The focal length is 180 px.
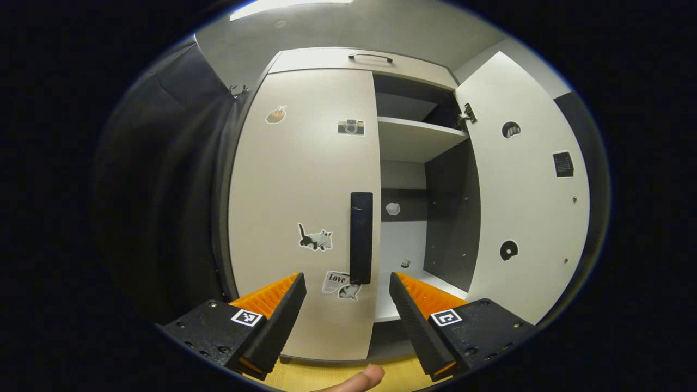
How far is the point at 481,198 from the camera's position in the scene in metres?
0.287

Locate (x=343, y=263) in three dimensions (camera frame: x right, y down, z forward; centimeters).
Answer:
(-0.8, 11.1, 25.0)

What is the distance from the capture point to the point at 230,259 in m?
0.232

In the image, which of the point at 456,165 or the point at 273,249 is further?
the point at 456,165

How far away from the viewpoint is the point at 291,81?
0.279 metres

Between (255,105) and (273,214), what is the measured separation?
0.251 m

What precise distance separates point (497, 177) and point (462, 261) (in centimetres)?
24.9

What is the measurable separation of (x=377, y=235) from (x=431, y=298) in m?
0.168

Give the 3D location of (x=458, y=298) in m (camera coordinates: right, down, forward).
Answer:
(0.075, 0.076, 0.082)

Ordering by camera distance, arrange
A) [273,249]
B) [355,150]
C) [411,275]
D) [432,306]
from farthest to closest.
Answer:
1. [411,275]
2. [355,150]
3. [273,249]
4. [432,306]

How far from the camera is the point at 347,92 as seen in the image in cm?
28.4

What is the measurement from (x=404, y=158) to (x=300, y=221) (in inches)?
17.33

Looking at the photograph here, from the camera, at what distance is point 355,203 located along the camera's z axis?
230mm

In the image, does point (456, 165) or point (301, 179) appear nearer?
point (301, 179)

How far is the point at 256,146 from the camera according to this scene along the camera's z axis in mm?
257

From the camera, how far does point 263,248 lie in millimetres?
241

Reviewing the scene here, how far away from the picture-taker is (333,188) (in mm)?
260

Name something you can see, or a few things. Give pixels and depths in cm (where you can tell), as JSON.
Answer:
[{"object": "black vertical bar handle", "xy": [360, 237], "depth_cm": 22.7}, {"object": "dark grey inner wall", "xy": [452, 212], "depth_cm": 41.8}, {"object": "pale grey double-door shoe cabinet", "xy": [348, 57]}, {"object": "black-and-white cat sticker", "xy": [315, 238], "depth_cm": 25.0}]
